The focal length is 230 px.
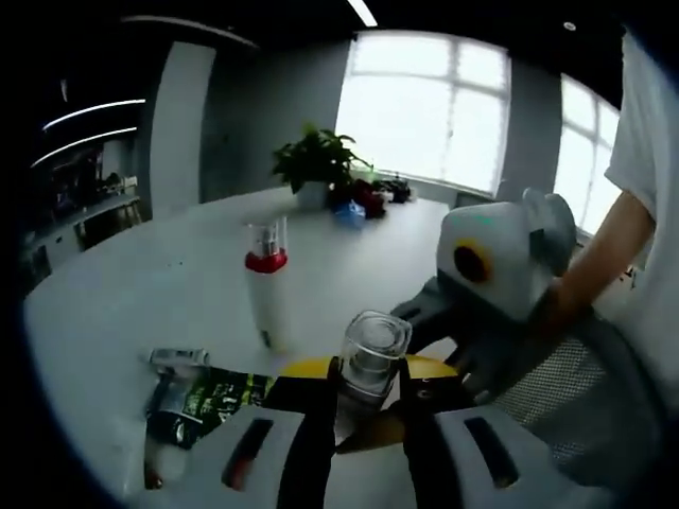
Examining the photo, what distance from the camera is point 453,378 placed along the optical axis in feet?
0.274

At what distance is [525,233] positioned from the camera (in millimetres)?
89

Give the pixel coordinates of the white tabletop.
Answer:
(159,286)

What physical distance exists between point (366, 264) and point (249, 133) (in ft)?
8.807

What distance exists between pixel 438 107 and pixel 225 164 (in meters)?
2.669

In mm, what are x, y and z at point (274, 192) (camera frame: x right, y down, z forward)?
(-540, -422, 1261)

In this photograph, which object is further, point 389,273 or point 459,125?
point 459,125

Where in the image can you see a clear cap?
(373,355)

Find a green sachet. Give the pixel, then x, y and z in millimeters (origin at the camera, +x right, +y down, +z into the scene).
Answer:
(207, 401), at (-162, 146, 157)

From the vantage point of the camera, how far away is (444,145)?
5.986 ft

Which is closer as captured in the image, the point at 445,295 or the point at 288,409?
the point at 288,409

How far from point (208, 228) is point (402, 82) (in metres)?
2.153

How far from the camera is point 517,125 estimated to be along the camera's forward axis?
4.749ft

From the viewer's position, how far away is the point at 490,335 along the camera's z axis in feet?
0.391

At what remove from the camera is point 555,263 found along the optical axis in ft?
0.293

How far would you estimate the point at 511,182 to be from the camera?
1679mm

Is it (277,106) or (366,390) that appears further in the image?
(277,106)

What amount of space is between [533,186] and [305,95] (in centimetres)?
251.4

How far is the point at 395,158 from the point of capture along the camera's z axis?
6.593ft

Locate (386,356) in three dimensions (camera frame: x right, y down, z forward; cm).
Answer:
(1.1, 4.3, 9.5)
